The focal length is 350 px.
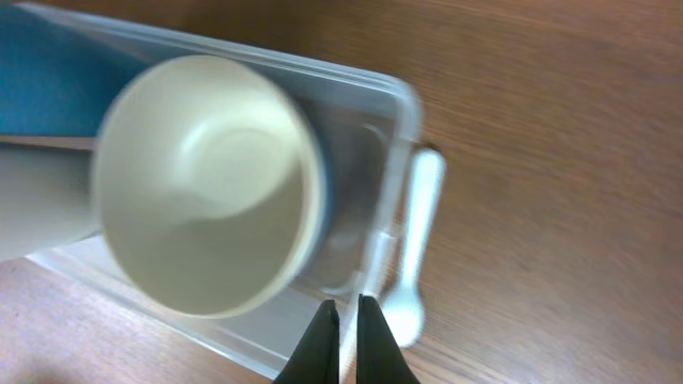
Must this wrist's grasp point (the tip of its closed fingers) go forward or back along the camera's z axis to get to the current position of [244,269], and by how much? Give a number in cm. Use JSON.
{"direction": "forward", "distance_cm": 15.4}

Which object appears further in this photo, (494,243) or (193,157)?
(193,157)

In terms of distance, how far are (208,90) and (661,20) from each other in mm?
307

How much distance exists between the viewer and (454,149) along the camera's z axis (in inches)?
10.34

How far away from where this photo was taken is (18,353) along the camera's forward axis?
16.93 inches

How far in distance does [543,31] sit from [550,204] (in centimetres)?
12.2

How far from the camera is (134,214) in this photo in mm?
267

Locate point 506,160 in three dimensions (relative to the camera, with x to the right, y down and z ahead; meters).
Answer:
(0.123, -0.022, 0.252)

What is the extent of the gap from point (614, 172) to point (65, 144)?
1.412ft

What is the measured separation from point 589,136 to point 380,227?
16.1 centimetres

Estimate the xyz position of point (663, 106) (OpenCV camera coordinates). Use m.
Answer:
(0.211, -0.055, 0.223)

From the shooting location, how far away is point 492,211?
0.841ft

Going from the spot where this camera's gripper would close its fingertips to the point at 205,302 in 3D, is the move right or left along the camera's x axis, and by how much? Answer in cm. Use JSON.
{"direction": "left", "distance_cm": 8.7}

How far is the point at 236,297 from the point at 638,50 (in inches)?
12.17

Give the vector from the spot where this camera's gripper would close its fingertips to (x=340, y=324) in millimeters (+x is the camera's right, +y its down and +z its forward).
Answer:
(2, 80, 202)

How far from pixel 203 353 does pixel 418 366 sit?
0.694 feet

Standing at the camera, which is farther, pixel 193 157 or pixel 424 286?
pixel 193 157

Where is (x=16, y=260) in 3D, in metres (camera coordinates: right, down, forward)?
(-0.399, 0.087, 0.426)

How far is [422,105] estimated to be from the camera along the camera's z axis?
26.8 cm

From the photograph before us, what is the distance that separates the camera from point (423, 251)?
27.3 cm

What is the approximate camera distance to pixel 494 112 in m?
0.253

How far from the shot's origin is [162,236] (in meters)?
0.276

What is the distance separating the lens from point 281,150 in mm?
273

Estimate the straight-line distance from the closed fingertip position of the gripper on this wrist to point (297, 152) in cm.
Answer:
18.7

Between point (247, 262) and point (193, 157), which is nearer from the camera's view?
point (247, 262)
